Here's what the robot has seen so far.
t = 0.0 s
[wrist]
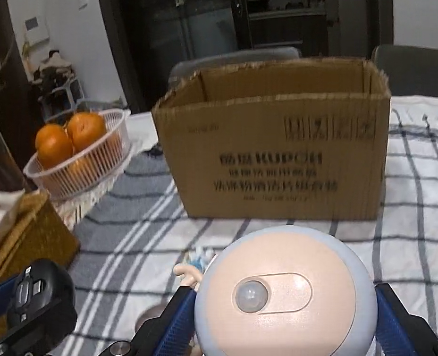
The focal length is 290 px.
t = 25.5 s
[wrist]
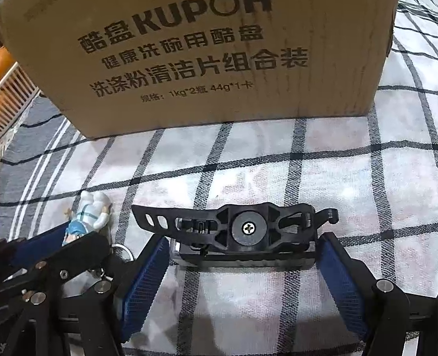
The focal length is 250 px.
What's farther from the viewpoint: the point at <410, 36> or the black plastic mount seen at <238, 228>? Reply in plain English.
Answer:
The point at <410, 36> is further.
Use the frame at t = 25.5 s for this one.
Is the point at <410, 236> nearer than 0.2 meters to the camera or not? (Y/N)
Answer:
Y.
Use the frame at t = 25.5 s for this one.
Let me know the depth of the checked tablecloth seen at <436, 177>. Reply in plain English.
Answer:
Its depth is about 0.108 meters.
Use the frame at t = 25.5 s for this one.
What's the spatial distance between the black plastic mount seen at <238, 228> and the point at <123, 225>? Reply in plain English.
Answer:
About 0.087 meters apart.
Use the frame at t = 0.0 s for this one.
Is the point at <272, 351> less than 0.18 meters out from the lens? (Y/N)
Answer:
Y.
